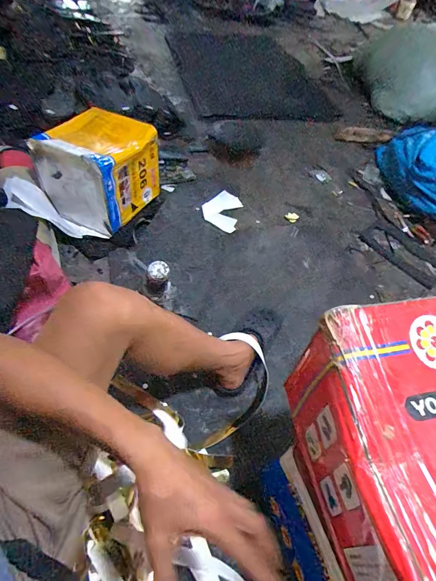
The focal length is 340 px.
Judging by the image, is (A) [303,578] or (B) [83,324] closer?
(B) [83,324]

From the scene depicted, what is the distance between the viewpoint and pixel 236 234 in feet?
3.49

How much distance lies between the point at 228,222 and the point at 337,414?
0.86 m

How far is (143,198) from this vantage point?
106.2 cm

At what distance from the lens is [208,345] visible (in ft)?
2.13

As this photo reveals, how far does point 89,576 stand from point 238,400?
407 mm

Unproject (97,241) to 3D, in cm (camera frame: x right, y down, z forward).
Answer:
(-33.9, -13.9, 95.5)

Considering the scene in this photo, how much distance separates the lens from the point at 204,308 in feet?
3.15

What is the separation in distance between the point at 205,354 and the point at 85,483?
0.27 meters

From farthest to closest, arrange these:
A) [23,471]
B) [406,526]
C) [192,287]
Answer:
[192,287], [23,471], [406,526]

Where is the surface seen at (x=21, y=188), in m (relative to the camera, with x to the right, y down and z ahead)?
(-0.515, -0.268, 0.890)

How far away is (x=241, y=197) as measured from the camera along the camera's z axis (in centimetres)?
125.1

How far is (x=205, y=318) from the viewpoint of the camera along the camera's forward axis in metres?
0.96

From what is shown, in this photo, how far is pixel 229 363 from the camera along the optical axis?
0.70 meters

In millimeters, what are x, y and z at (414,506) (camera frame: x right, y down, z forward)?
(181, 199, 311)

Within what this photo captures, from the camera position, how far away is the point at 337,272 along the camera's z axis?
1023 mm

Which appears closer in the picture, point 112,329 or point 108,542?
point 112,329

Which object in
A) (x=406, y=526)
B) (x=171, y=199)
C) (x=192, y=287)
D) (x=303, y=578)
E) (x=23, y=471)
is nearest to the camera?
(x=406, y=526)

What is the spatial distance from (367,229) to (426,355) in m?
0.85

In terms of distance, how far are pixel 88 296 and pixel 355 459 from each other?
1.210ft

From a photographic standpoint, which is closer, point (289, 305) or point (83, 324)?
point (83, 324)

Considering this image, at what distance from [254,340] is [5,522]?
21.53 inches

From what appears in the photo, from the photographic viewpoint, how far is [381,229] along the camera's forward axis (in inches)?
45.73
